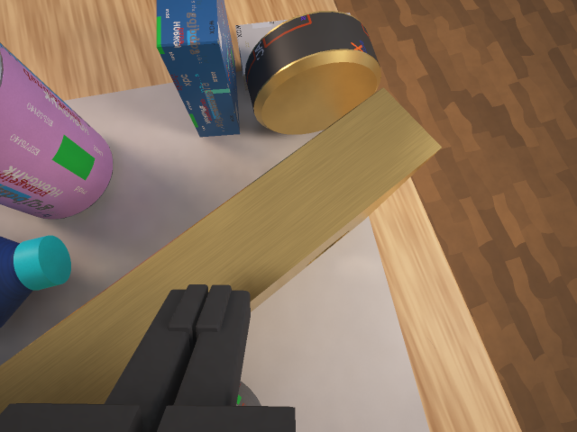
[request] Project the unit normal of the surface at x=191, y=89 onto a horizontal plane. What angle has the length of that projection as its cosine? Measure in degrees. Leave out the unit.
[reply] 0
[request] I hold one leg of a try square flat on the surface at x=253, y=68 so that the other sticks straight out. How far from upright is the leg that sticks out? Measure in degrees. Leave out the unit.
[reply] 64
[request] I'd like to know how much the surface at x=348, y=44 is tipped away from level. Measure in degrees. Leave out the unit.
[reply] 20
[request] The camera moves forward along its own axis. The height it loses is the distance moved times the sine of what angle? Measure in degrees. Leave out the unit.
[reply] 76
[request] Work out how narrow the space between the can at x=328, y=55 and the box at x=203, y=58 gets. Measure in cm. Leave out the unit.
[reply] 0.9
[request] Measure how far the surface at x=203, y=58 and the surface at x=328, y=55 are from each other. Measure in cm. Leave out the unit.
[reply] 6.6
